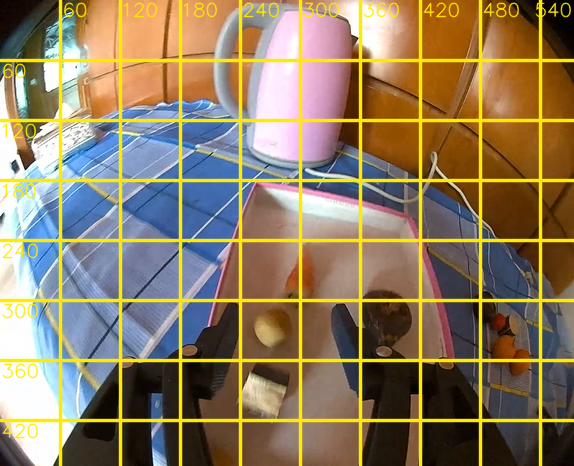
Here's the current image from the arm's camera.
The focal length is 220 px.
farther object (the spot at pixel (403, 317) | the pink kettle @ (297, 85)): pink kettle @ (297, 85)
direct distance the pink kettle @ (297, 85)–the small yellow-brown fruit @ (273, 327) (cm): 25.9
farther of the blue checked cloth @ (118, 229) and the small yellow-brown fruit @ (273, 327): blue checked cloth
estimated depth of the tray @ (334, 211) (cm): 23.3
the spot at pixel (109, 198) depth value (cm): 22.0
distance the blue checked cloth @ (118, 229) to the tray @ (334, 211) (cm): 24.0
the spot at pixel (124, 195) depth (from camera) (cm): 22.6
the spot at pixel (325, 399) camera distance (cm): 12.4
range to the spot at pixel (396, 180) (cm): 33.8
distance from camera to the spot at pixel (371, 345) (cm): 7.6
